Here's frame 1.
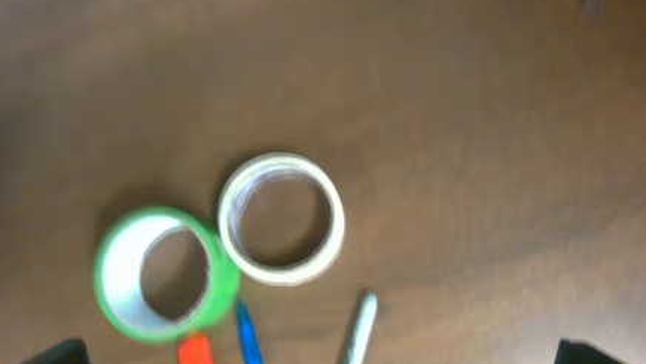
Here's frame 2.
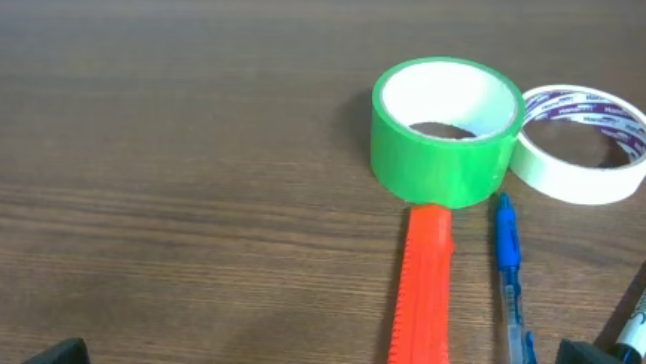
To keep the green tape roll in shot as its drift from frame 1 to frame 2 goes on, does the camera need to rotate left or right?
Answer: Right
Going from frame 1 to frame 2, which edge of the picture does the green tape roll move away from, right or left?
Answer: Left
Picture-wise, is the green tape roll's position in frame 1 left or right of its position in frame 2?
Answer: Left
